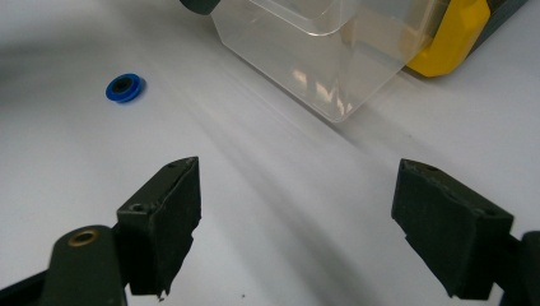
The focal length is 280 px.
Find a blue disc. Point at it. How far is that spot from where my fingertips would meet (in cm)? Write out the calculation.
Where the fingertips would meet: at (291, 174), depth ≈ 11.2 cm
Blue disc: at (124, 88), depth ≈ 22.4 cm
Ahead = object depth - fingertip depth = 22.4 - 11.2 = 11.2 cm
Right of the fingertips ≈ -12.7 cm
Down from the fingertips ≈ -6.1 cm
Straight-line distance = √(ahead² + right² + down²) = √(11.2² + (-12.7)² + (-6.1)²) = 18.0 cm
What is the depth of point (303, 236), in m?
0.150
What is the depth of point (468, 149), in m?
0.159
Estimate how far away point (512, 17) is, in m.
0.204
